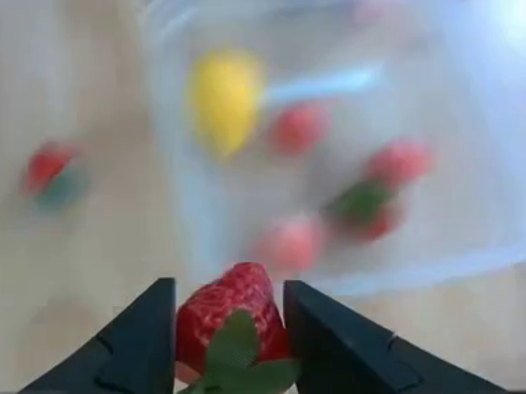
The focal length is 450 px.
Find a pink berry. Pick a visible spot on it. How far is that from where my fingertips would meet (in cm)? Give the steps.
Where the fingertips would meet: at (242, 300), depth ≈ 10.9 cm
Pink berry: at (302, 121), depth ≈ 28.2 cm
Ahead = object depth - fingertip depth = 28.2 - 10.9 = 17.3 cm
Right of the fingertips ≈ 5.5 cm
Down from the fingertips ≈ -8.3 cm
Straight-line distance = √(ahead² + right² + down²) = √(17.3² + 5.5² + (-8.3)²) = 20.0 cm
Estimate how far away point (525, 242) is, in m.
0.273
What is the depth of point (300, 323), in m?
0.093
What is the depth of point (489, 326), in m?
0.260
